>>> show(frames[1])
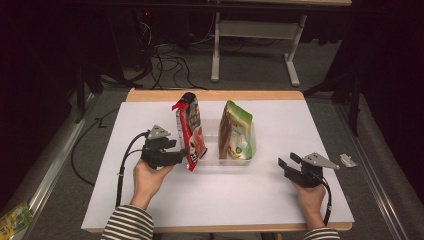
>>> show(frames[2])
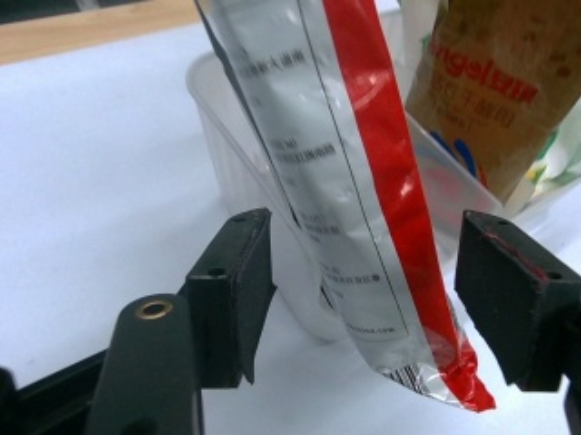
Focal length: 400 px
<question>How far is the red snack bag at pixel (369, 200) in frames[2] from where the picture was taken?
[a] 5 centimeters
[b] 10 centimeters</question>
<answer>[b]</answer>
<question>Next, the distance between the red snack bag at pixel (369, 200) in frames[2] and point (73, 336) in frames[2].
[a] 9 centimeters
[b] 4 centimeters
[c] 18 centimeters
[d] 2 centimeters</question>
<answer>[c]</answer>
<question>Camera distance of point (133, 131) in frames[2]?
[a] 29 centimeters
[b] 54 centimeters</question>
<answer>[a]</answer>
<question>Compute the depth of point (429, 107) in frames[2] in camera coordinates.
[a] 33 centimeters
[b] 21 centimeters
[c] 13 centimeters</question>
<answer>[b]</answer>
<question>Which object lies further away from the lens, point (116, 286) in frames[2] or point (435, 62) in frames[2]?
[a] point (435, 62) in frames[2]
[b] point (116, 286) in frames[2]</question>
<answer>[b]</answer>
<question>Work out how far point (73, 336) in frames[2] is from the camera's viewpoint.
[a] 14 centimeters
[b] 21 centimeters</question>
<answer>[b]</answer>
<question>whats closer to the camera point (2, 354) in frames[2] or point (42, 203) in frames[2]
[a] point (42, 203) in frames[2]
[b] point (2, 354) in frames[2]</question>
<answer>[b]</answer>
